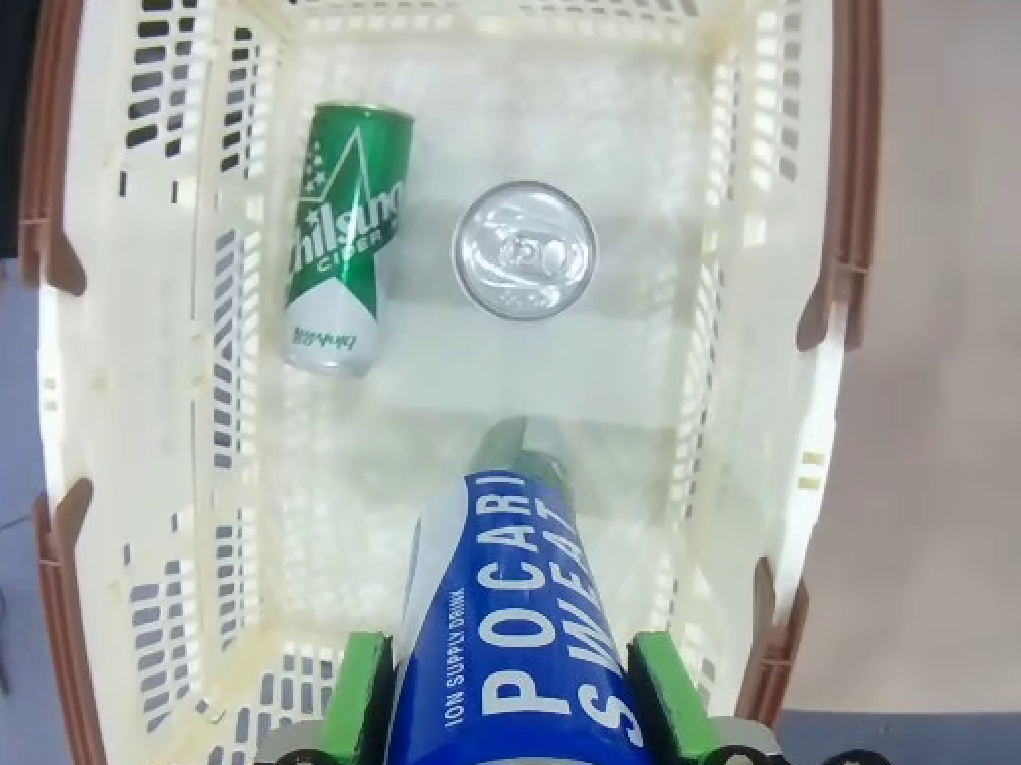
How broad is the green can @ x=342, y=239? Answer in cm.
4.4 cm
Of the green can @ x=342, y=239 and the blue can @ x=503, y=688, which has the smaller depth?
The blue can
